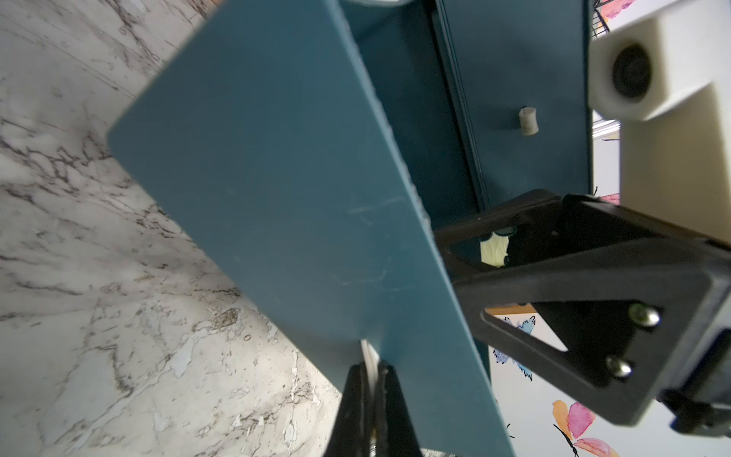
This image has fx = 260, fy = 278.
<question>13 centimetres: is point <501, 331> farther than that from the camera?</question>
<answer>no</answer>
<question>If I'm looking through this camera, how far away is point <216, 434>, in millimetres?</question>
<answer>It's 141 millimetres away.</answer>
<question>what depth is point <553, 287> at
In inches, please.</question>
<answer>The depth is 3.1 inches.</answer>
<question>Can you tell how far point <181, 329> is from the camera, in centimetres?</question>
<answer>It's roughly 13.7 centimetres from the lens.</answer>
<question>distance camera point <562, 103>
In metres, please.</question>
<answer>Depth: 0.160 metres.</answer>
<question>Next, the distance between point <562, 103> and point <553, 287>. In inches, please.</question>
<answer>My estimate is 5.4 inches.</answer>
